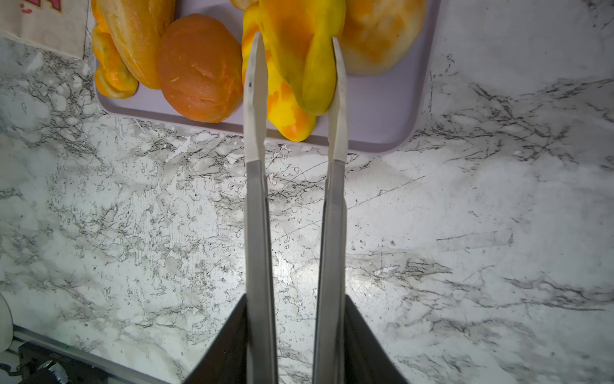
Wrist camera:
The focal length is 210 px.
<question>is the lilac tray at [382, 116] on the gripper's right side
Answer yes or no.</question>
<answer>yes</answer>
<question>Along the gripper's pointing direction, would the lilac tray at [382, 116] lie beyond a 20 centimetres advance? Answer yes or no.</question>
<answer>no</answer>
